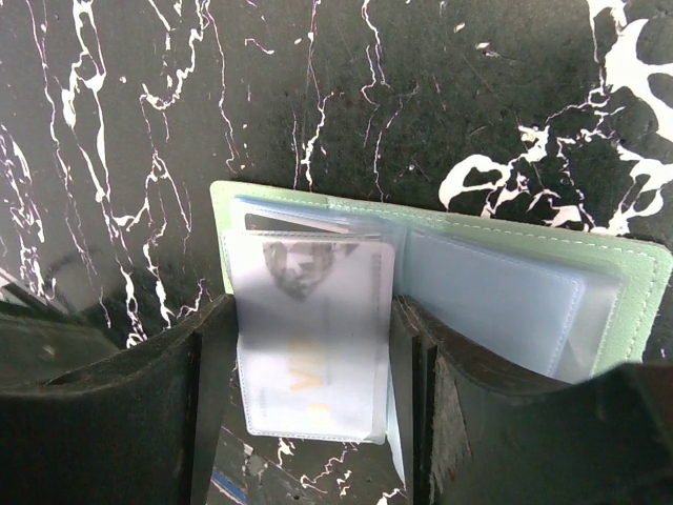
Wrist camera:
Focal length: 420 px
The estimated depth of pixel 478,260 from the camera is 0.126 meters.
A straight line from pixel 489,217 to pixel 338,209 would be 0.052 meters long.
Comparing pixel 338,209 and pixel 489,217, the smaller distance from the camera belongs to pixel 489,217.
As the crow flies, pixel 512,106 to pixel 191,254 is 0.164 meters.
